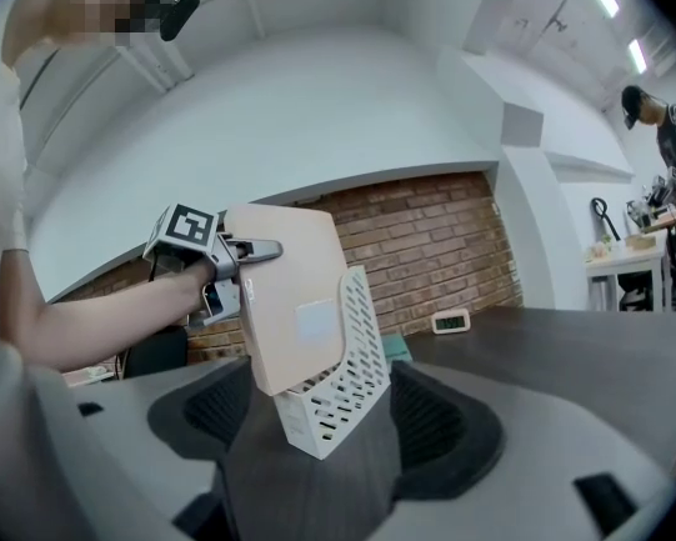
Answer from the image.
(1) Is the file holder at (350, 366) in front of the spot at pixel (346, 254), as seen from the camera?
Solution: Yes
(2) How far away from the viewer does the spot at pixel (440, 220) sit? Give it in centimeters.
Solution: Looks like 81.6 cm.
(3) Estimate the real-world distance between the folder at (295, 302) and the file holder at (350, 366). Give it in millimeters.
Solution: Best guess: 166 mm.
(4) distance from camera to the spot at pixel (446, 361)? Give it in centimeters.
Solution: Depth: 45.9 cm.
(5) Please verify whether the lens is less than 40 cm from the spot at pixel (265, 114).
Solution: No
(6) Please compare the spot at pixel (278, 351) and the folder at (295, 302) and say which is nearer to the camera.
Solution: The spot at pixel (278, 351) is closer.
